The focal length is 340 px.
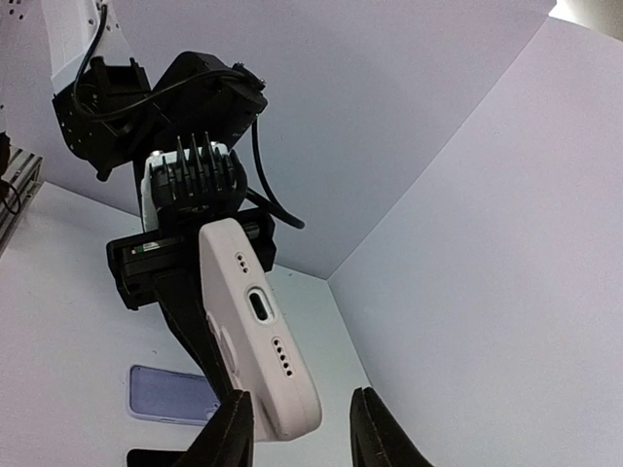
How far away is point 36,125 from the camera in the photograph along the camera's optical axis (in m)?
0.445

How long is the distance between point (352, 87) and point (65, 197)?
574 mm

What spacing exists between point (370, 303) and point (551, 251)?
423 mm

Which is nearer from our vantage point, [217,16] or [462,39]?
[217,16]

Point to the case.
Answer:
(255, 321)

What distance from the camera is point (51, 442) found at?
23.6 cm

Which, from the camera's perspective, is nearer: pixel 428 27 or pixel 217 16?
pixel 217 16

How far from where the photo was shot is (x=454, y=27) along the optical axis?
0.538 metres

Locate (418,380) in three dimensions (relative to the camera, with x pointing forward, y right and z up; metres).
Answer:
(0.595, 0.225, -0.291)

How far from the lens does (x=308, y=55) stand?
521 millimetres

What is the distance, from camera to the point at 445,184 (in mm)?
700

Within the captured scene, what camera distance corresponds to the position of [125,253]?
0.162 meters

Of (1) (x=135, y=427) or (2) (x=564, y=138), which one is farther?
(2) (x=564, y=138)

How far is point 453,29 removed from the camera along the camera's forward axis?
1.771 feet

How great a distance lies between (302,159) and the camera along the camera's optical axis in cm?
65.5

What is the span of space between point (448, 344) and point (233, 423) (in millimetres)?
603

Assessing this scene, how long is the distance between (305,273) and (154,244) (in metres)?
0.676

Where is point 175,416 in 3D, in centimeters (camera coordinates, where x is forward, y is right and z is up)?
(36.1, -16.4, -23.3)
